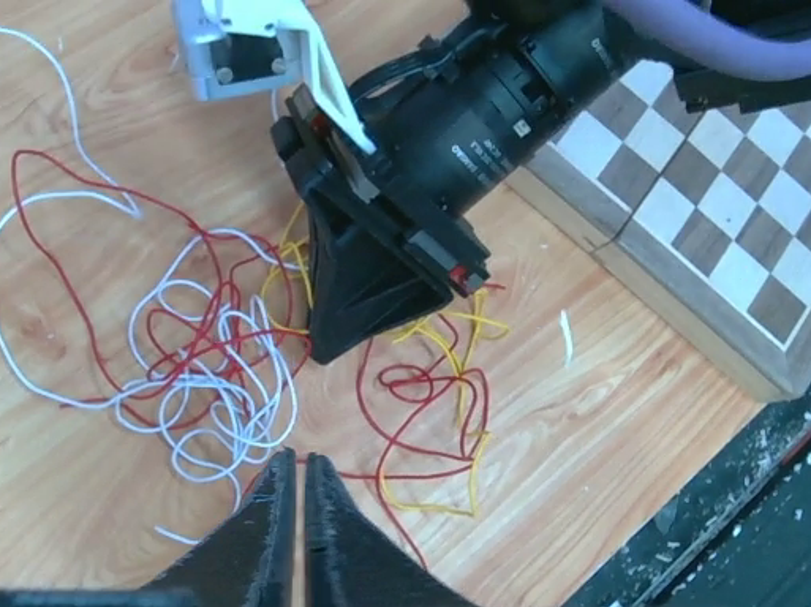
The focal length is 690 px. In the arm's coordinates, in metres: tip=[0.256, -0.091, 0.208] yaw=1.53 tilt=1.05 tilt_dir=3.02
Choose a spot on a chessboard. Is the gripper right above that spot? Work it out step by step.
Chessboard: pixel (737, 209)
Going straight down, the gripper lands at: (241, 478)
Error right in the picture ≈ 0.285 m
Error up in the picture ≈ 0.161 m
Picture right, in the arm's axes = (cos(yaw), sin(yaw)) = (cos(1.53), sin(1.53)) = (0.041, 0.999)
Picture up, in the arm's axes = (-sin(yaw), cos(yaw)) = (-0.999, 0.041)
Move = error right * picture right + error up * picture up = 0.285 * (0.041, 0.999) + 0.161 * (-0.999, 0.041) = (-0.149, 0.291) m
Target = tip + move = (0.256, -0.091) + (-0.149, 0.291) = (0.107, 0.200) m
Length of the move = sqrt((-0.149)^2 + 0.291^2) = 0.327 m
Lined up (within 0.02 m)? 0.327 >= 0.02, so no
